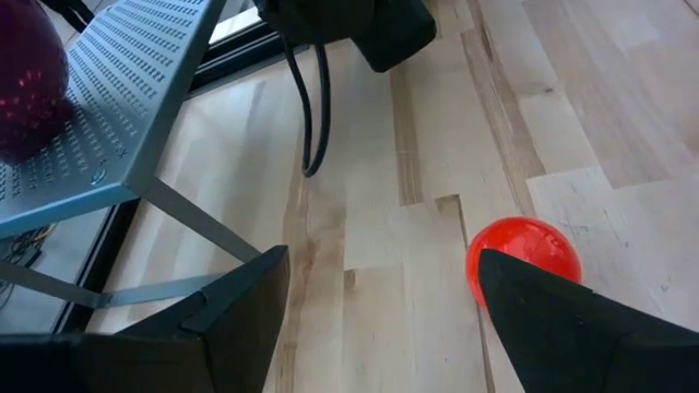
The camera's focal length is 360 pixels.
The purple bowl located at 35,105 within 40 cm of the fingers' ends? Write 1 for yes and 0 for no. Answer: 1
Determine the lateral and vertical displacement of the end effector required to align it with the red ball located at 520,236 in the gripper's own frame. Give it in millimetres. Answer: 73 mm right, then 22 mm down
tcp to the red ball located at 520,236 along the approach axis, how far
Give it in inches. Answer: 2.5 in
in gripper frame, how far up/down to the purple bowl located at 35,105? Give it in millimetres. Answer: 36 mm up
